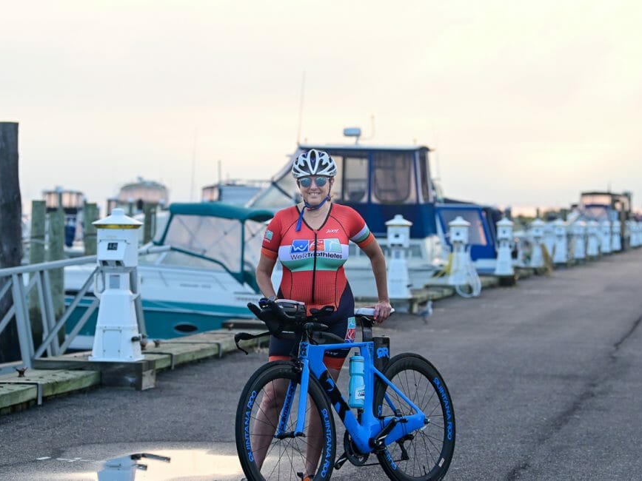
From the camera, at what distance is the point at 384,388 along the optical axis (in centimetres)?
663

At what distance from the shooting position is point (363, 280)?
2494 centimetres

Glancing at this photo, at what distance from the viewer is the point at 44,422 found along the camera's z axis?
894cm

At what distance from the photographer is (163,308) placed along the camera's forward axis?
2087 cm

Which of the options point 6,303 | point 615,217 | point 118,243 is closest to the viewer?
point 118,243

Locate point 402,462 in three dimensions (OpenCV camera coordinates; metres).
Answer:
(0.47, 1.28, 6.94)

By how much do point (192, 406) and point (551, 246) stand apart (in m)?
31.3

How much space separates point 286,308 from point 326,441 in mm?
718

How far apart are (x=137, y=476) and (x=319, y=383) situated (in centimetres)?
154

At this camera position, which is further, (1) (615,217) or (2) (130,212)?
(1) (615,217)

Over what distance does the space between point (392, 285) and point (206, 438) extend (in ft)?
39.5

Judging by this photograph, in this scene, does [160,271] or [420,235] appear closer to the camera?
[160,271]

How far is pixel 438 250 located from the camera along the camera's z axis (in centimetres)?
2939

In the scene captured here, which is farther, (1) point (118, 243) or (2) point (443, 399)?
(1) point (118, 243)

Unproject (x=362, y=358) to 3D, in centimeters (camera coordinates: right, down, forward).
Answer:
(22, 64, 651)

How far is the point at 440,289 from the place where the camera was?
2399 cm

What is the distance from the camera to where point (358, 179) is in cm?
2846

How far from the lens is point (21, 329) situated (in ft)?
41.1

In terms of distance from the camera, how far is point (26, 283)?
909 inches

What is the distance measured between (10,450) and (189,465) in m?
1.27

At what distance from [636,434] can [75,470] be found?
4.08m

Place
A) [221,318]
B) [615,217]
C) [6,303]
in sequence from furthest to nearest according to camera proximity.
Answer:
[615,217]
[221,318]
[6,303]

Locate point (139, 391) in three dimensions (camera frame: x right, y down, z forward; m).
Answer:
(-1.60, 1.33, 10.56)
